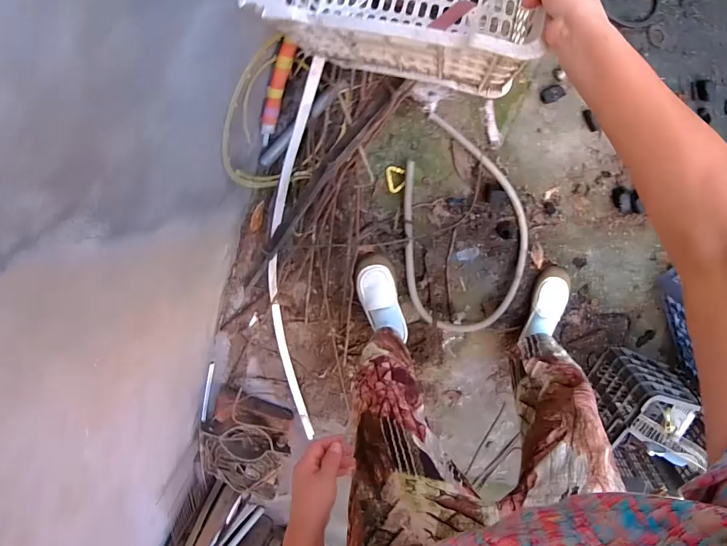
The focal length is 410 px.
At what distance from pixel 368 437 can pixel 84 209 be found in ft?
1.62

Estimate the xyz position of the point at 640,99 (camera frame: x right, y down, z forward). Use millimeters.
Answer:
(187, -118, 215)

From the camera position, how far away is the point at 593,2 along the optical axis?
243 millimetres

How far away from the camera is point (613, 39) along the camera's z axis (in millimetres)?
230

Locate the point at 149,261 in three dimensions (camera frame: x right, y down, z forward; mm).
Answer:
(-340, -12, 585)

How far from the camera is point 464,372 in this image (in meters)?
1.08

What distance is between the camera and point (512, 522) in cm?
23.2

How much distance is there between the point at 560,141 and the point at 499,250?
301 millimetres

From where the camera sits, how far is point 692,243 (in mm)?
203

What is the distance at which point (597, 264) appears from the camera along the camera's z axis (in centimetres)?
92.3

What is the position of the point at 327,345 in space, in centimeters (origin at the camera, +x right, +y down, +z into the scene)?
(-9.7, 18.9, 106.0)

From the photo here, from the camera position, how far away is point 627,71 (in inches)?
8.72

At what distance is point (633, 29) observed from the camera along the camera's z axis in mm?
679

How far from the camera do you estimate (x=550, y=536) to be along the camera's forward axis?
0.599 ft

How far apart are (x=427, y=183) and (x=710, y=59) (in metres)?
0.84

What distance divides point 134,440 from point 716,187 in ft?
3.19
